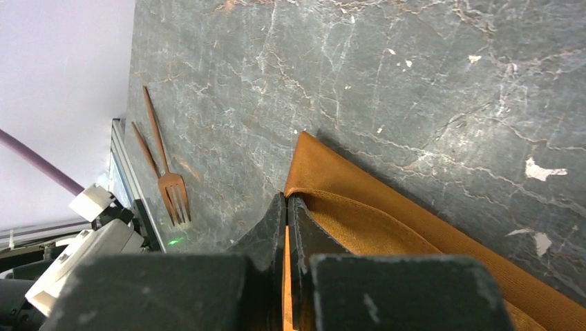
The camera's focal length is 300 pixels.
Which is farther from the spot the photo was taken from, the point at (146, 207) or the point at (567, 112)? The point at (146, 207).
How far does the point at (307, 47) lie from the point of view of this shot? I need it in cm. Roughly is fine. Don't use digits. Eighteen centimetres.
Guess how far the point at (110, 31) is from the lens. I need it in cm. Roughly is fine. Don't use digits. Forty-nine centimetres.
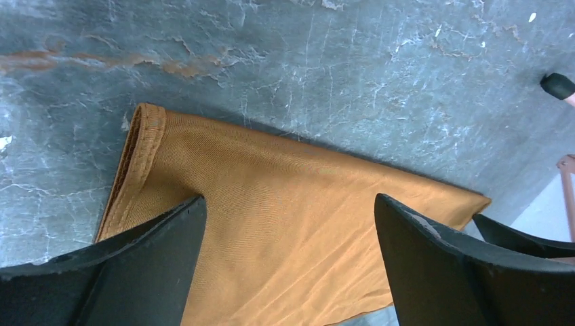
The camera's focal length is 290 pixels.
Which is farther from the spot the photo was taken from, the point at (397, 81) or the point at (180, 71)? The point at (397, 81).
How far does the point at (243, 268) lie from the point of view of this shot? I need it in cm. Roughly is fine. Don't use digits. Twenty centimetres.
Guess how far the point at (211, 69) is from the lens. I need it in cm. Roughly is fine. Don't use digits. Twelve centimetres.
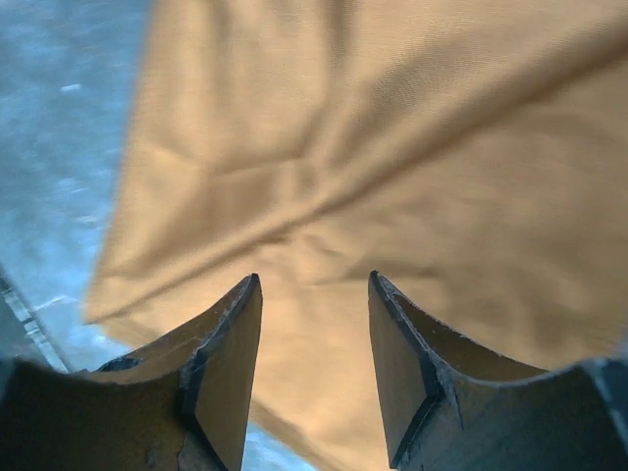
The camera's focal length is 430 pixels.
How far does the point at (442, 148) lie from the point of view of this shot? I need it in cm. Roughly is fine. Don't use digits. Seventeen centimetres.
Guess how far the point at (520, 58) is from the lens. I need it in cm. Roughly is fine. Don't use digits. Fifteen centimetres.
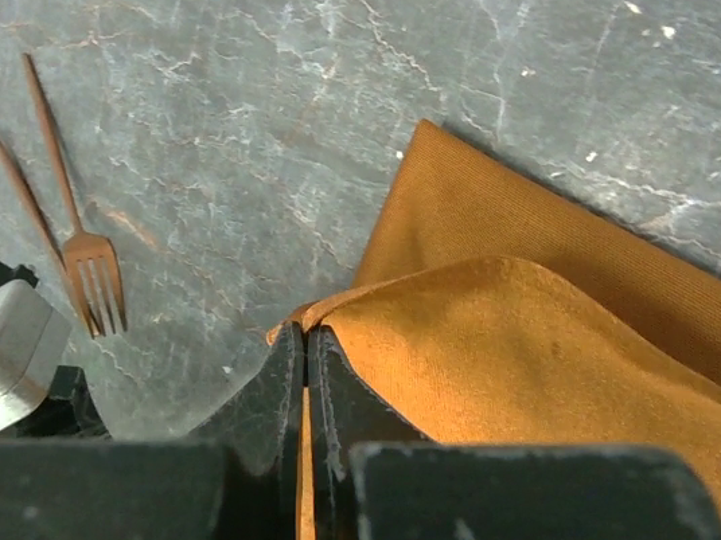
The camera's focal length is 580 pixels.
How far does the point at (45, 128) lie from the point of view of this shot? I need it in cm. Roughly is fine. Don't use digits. Thirty-six centimetres.
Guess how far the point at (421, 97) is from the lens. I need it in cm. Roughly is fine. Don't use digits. Nineteen centimetres.
